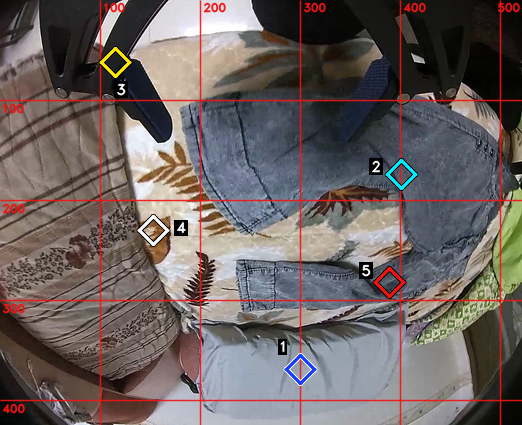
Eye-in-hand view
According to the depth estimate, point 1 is 38 cm from the camera.
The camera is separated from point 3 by 4 cm.
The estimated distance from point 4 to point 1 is 49 cm.
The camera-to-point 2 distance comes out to 18 cm.
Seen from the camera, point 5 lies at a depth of 33 cm.
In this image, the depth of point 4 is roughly 29 cm.
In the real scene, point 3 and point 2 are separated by 25 cm, point to point.
